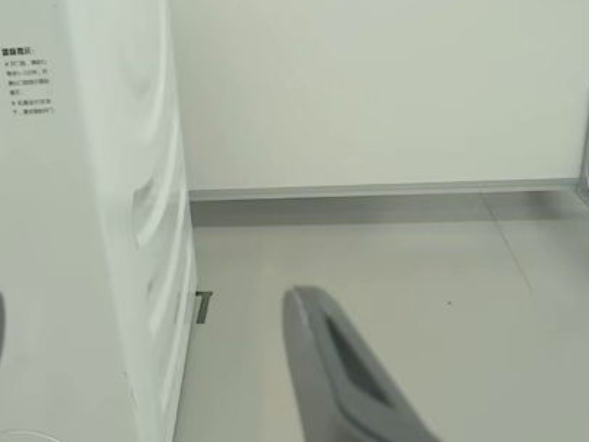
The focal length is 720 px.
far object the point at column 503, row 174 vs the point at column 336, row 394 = point at column 503, row 174
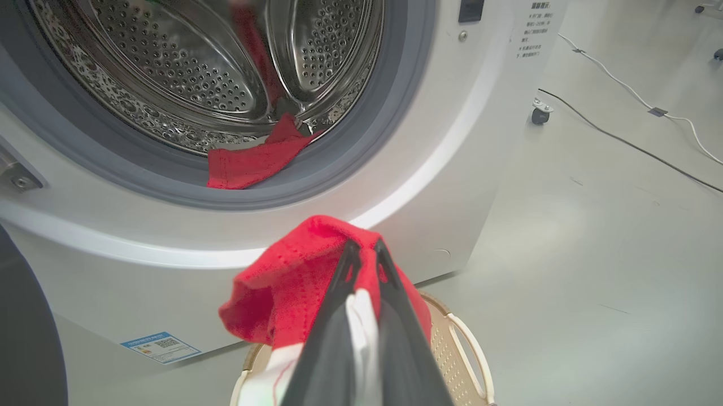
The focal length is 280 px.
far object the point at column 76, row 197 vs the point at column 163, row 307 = point at column 163, row 307
